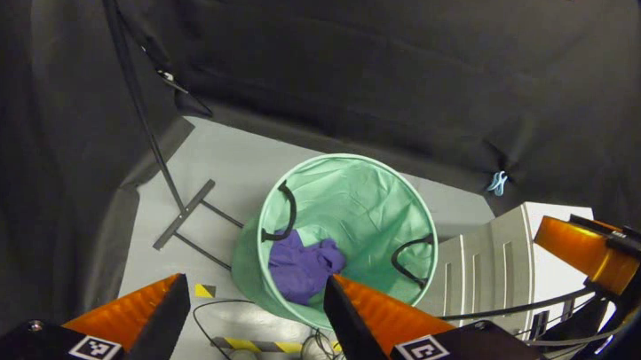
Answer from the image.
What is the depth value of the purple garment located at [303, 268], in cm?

92.1

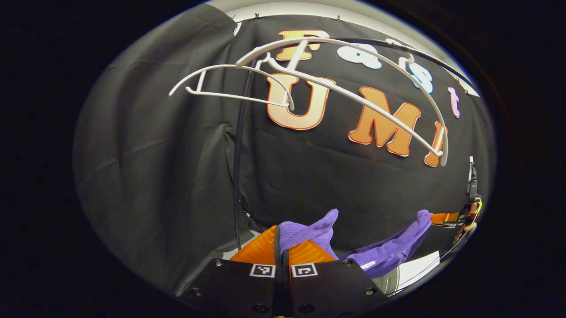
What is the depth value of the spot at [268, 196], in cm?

90.1

